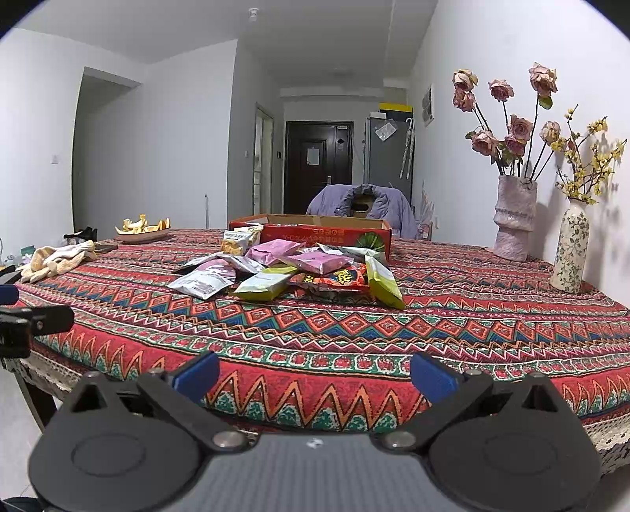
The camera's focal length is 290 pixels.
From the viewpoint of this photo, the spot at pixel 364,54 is 9.1 ft away.
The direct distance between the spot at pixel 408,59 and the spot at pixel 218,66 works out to 7.1 ft.
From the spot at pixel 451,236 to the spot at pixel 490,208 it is 1.9 ft.
